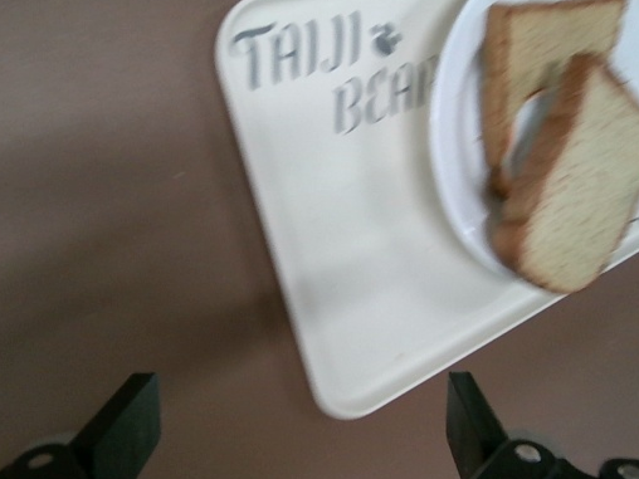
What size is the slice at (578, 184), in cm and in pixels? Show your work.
Actual span: about 13.4 cm
Edge pixels: (530, 281), (626, 89)
Apparent span = sqrt((626 - 530)^2 + (281 - 89)^2) = 215 px
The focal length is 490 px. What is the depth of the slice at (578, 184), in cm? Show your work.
Distance from the camera = focal length * actual span / apparent span = 490 * 13.4 / 215 = 30.5 cm
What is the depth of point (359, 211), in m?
0.308
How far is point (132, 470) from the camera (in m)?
0.131
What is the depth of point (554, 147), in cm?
29.5
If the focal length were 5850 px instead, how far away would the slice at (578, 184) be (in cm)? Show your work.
Distance from the camera = focal length * actual span / apparent span = 5850 * 13.4 / 215 = 364.6 cm
